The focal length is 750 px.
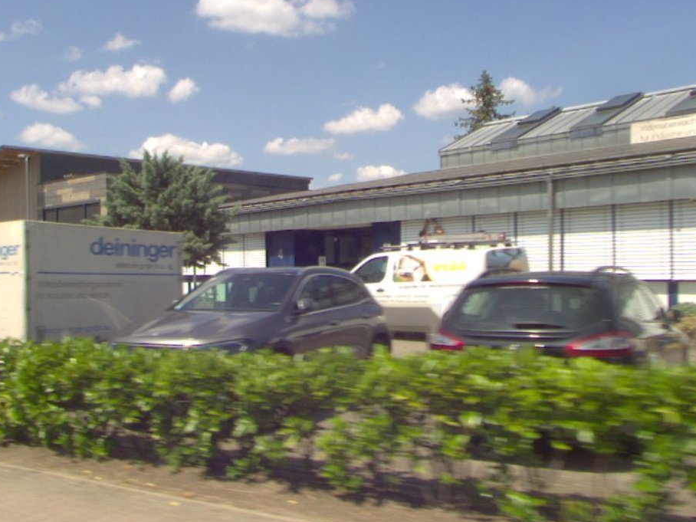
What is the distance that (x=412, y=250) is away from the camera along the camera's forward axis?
1595cm

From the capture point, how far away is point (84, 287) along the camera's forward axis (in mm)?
8918

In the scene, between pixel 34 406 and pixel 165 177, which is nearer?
pixel 34 406

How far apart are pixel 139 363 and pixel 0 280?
142 inches

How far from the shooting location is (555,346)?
5726 mm

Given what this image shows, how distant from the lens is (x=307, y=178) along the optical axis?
62.6 meters

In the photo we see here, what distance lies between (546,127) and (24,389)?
2326cm

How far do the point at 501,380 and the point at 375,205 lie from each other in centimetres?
1555

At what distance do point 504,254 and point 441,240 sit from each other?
166 centimetres

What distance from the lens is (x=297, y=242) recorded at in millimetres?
22875

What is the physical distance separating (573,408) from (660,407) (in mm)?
433

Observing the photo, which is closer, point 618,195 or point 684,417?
point 684,417

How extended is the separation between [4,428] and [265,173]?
2069 inches

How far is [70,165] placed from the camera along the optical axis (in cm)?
4585

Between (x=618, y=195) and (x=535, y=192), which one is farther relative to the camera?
(x=535, y=192)

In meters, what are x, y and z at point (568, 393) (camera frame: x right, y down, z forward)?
(1.23, 0.72, 4.32)

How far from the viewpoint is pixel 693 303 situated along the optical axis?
1453cm

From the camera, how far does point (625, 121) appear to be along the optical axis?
78.1ft

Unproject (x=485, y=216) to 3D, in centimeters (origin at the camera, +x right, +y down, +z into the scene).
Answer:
(318, -98, 1789)

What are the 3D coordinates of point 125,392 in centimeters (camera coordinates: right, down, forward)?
(-178, 101, 585)

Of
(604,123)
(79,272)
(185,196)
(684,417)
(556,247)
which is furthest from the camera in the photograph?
(604,123)

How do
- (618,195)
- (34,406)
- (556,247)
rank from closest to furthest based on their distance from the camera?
1. (34,406)
2. (618,195)
3. (556,247)

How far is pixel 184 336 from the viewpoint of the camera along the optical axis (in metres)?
6.95
